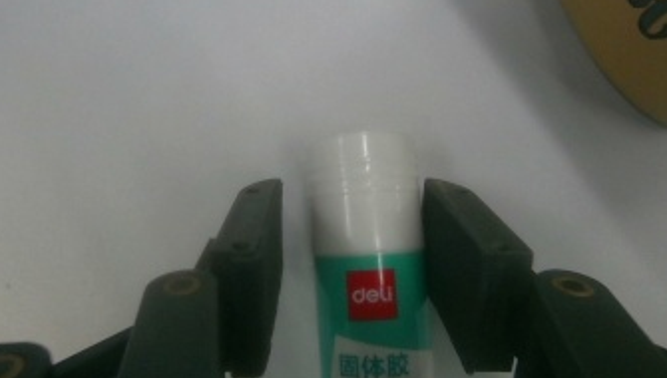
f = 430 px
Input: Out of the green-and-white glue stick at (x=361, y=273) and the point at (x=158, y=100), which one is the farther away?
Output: The point at (x=158, y=100)
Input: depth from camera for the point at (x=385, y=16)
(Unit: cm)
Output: ~12.2 cm
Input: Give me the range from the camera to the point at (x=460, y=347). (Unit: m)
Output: ~0.077 m
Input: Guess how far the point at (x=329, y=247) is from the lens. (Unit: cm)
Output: ~9.4 cm
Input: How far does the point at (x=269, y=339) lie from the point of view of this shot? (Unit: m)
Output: ~0.077 m
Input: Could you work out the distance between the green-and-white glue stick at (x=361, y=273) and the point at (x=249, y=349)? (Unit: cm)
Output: ~2.9 cm
